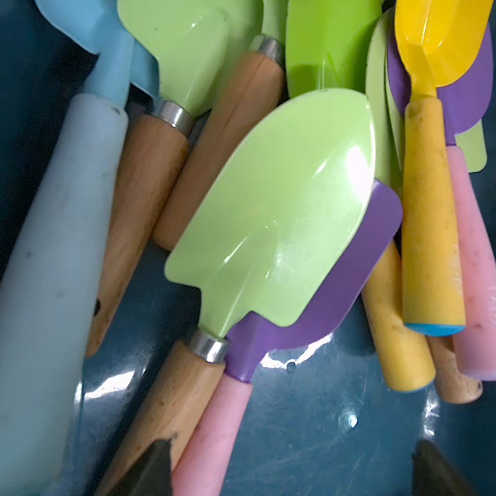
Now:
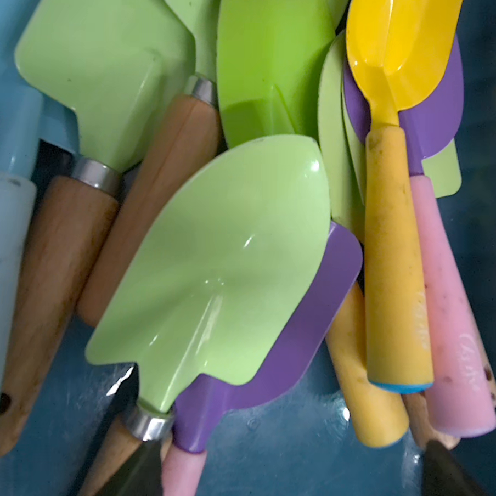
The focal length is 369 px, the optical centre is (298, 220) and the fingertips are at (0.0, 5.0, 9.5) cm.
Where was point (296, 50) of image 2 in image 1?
[348, 23]
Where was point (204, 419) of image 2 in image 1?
[252, 353]
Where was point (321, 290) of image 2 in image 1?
[363, 242]
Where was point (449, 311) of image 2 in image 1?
[480, 266]
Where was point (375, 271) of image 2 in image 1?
[414, 224]
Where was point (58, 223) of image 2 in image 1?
[144, 153]
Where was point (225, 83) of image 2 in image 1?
[291, 43]
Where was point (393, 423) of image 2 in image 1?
[421, 369]
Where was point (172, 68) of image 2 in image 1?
[237, 30]
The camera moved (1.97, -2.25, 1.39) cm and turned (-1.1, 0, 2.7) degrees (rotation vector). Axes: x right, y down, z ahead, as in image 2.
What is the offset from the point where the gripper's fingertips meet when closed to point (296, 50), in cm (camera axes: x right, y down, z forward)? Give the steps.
Match in image 1: (348, 23)
Lens distortion: small
Corrected for the turn = (348, 23) rotated by (1.1, 0, -2.7) degrees = (339, 12)
Parallax in x = 339 - 296 = 43 px
Pixels from centre = 339 - 298 = 41 px
Depth = (focal length * move right - pixels from centre * move ahead) / parallax = (369 * 1.97 - 41 * 1.39) / 43 = (726.93 - 56.99) / 43 = 669.94 / 43 = 15.6 cm
Right of the camera ≈ -0.1 cm
Down from the camera ≈ -6.8 cm
Offset = (right, down, depth) - fingertips = (-0.1, -6.8, 15.6) - (0.0, 5.0, 9.5) = (-0.1, -11.8, 6.1) cm
Would closing now pinch that exact spot? no
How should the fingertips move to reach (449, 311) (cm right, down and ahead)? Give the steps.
Match in image 1: (480, 266)
Lens distortion: small
Corrected for the turn = (480, 266) rotated by (1.1, 0, -2.7) degrees = (481, 250)
Parallax in y = 250 - 311 = -61 px
Pixels from centre = 250 - 220 = 30 px
Depth = (focal length * move down - pixels from centre * move ahead) / parallax = (369 * (-2.25) - 30 * 1.39) / (-61) = (-830.25 - 41.7) / (-61) = -871.95 / (-61) = 14.3 cm
Right of the camera ≈ 5.9 cm
Down from the camera ≈ 3.3 cm
Offset = (right, down, depth) - fingertips = (5.9, 3.3, 14.3) - (0.0, 5.0, 9.5) = (5.9, -1.7, 4.8) cm
Would closing now pinch that exact spot? no
